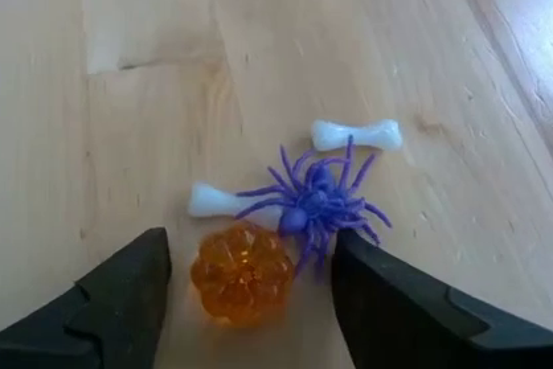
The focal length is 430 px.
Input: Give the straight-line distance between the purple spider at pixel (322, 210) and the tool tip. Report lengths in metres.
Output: 0.020 m.
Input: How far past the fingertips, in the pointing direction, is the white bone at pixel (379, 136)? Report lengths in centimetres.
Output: 1.1 cm.
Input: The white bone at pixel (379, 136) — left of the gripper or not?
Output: No.
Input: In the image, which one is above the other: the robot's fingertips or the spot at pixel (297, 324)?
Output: The robot's fingertips.
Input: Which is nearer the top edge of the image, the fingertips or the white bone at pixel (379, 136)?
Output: The white bone at pixel (379, 136).
